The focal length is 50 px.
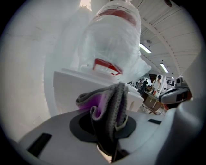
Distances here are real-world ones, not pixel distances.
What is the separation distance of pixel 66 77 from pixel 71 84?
0.021 metres

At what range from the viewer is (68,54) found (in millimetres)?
396

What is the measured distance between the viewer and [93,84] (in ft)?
0.390

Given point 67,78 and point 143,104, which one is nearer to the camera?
point 67,78

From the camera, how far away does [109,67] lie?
14.6 cm

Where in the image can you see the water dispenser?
[74, 87]

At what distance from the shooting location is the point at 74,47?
43.4 centimetres

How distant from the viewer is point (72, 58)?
1.603ft

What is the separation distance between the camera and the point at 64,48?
1.010 ft

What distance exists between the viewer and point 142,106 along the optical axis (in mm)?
1791

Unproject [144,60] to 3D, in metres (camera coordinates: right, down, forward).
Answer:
(3.297, -1.673, 2.881)

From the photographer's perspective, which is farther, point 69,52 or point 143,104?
point 143,104

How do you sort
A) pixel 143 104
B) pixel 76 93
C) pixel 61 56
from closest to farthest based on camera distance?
pixel 76 93, pixel 61 56, pixel 143 104

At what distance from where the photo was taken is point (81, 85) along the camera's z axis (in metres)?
0.116

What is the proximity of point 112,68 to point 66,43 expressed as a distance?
48.6 cm

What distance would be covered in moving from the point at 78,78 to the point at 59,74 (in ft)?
0.181

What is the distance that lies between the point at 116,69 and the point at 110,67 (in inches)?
0.95

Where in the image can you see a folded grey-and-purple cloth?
(109, 103)

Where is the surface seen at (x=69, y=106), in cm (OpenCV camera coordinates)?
(-11.3, 8.1, 13.6)
